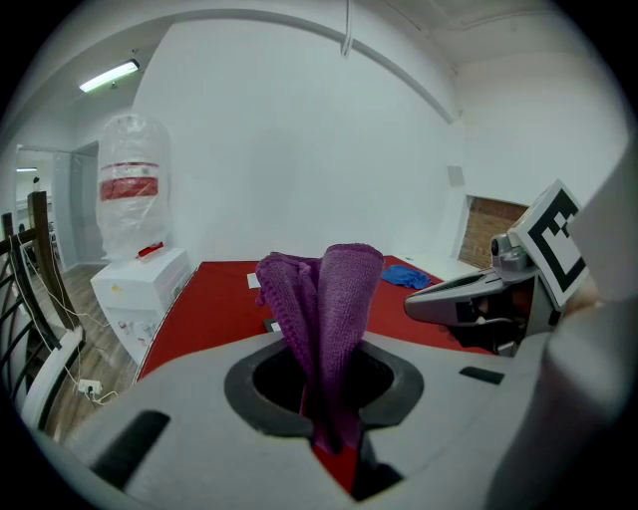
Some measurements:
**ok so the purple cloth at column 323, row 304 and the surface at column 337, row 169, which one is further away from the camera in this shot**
surface at column 337, row 169

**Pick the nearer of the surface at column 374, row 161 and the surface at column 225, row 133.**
surface at column 225, row 133

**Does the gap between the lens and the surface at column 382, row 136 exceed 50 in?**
No

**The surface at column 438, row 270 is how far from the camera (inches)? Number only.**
35.2

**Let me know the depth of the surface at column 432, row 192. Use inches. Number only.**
42.1

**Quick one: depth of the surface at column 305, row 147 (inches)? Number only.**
24.5

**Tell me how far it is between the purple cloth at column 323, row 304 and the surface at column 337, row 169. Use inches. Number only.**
31.3

